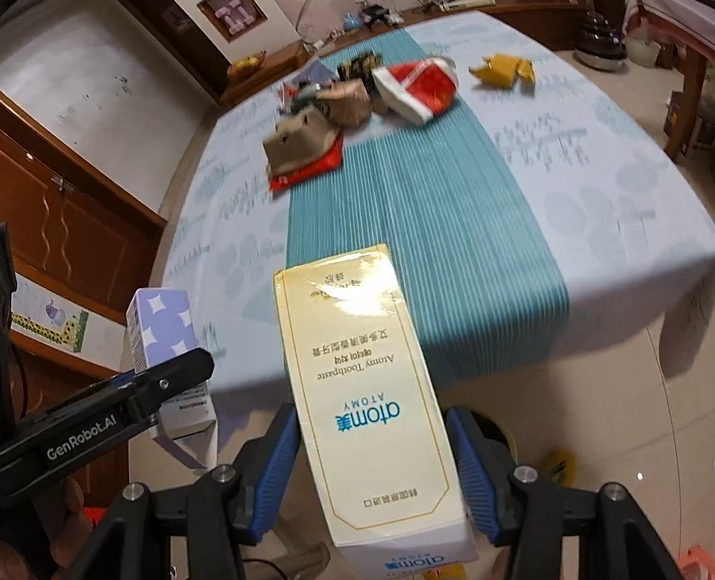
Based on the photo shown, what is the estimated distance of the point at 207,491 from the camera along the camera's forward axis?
0.210ft

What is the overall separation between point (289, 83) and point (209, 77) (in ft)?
11.28

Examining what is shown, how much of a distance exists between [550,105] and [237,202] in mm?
414

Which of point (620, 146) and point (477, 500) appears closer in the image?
point (477, 500)

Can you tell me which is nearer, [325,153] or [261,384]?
[261,384]

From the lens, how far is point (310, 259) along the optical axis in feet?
0.99

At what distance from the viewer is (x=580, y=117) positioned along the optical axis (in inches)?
9.77

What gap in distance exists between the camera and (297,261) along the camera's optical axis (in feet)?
1.01

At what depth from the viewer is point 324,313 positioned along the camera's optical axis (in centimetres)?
12.3

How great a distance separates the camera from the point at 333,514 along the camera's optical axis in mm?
88

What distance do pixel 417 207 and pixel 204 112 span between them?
3.65 metres

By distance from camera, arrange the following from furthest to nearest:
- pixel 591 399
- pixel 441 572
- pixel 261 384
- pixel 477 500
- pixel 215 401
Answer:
pixel 591 399 → pixel 441 572 → pixel 215 401 → pixel 261 384 → pixel 477 500

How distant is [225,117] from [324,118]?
0.44 metres

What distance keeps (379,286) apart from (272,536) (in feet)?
3.36

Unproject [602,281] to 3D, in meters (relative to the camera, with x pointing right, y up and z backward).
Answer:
(0.173, 0.012, -0.182)

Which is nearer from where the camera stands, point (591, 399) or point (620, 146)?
point (620, 146)

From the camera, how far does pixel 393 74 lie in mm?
314

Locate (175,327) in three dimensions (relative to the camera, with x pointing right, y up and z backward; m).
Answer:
(-0.112, -0.021, -0.176)

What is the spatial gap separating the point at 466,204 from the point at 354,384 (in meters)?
0.20

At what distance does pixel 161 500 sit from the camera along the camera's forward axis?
0.06 meters

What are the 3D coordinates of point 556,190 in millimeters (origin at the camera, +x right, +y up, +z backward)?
(166, 90, -227)

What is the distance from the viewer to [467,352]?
0.23m

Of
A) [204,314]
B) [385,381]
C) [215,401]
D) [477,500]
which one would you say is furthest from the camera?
[204,314]
